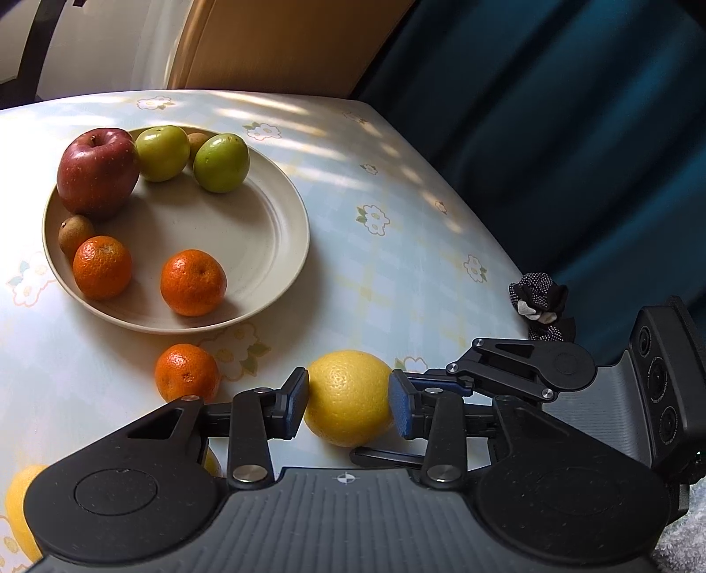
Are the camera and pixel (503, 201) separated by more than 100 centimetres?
No
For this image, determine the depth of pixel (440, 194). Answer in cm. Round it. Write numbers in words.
Forty-five centimetres
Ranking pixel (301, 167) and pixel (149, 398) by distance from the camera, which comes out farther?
Pixel (301, 167)
